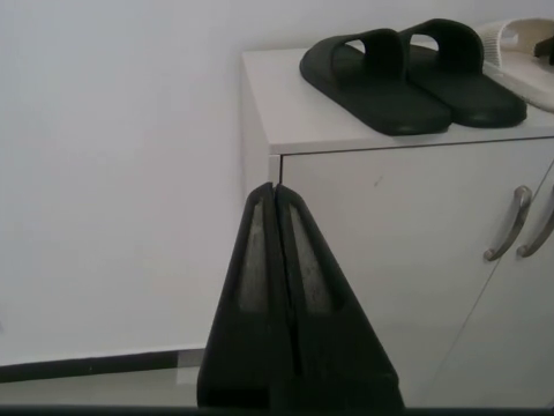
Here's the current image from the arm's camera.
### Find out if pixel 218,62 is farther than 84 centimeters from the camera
No.

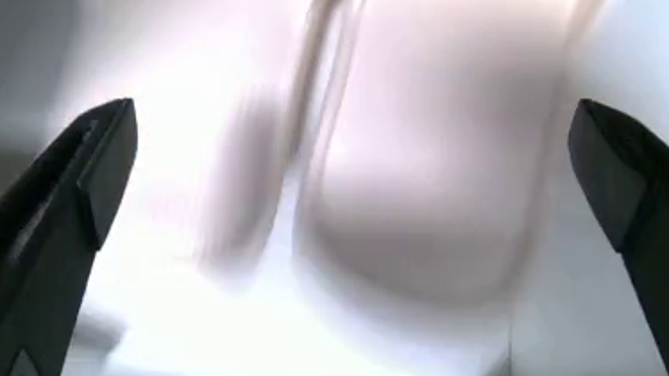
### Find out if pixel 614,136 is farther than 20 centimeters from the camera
No.

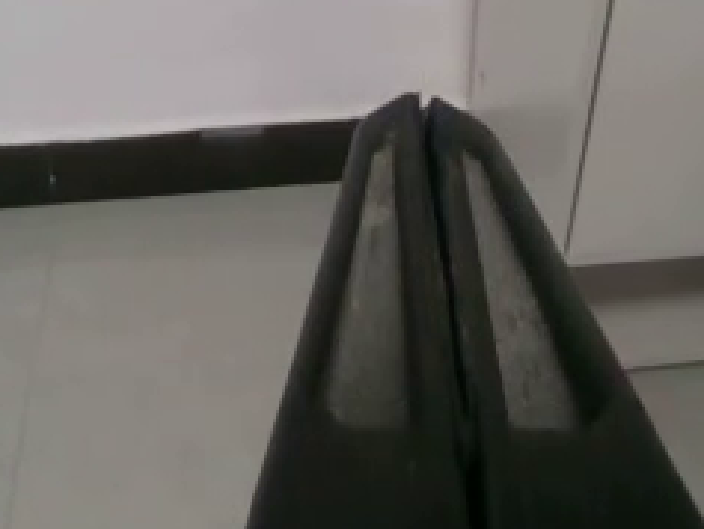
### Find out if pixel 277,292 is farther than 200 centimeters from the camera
No.

